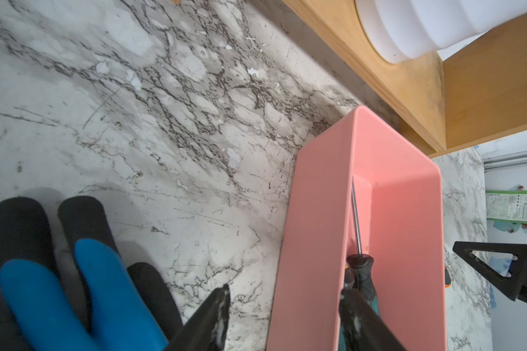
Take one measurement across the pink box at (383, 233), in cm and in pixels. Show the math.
Actual size ≈ 16.7 cm
Edge pixels: (284, 233), (442, 233)
Size in the image = 442 − 284 = 158 px
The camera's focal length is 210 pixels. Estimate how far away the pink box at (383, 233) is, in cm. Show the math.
Depth = focal length × actual size / size in the image = 210 × 16.7 / 158 = 22.2 cm
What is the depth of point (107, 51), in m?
0.145
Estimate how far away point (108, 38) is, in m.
0.146
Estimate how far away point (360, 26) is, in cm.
19.4
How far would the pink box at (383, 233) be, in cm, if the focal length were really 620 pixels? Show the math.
Depth = focal length × actual size / size in the image = 620 × 16.7 / 158 = 65.5 cm
